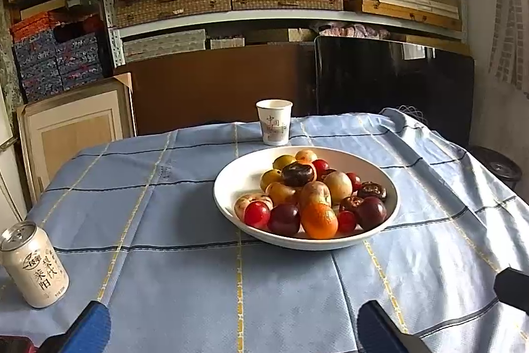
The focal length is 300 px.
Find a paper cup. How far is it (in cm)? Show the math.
Location: (274, 121)
Opposite edges: (259, 122), (290, 122)
Apparent size = 290 - 259 = 31 px
Physical size ≈ 6.1 cm
Depth = focal length × physical size / apparent size = 300 × 6.1 / 31 = 59.0 cm
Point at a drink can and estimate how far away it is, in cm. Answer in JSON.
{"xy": [34, 265], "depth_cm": 26.8}
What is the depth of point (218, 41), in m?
1.24
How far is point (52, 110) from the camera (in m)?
1.22
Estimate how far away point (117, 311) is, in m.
0.29
